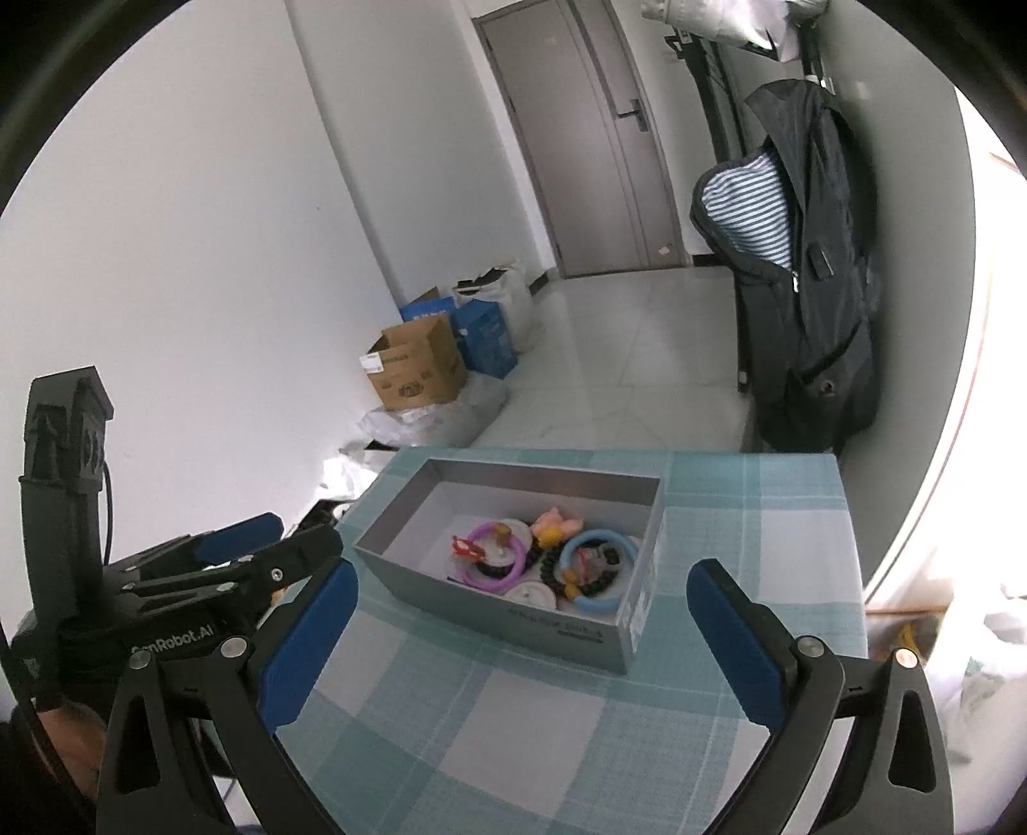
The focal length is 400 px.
To drag the black backpack at pixel (789, 212) away from the centre of the photo, which way should it be pulled, left or right?
A) right
B) left
Answer:
A
To shove the black backpack at pixel (789, 212) toward the middle of the image, which side of it do you press on, right or left?
A) right
B) left
Answer:
A
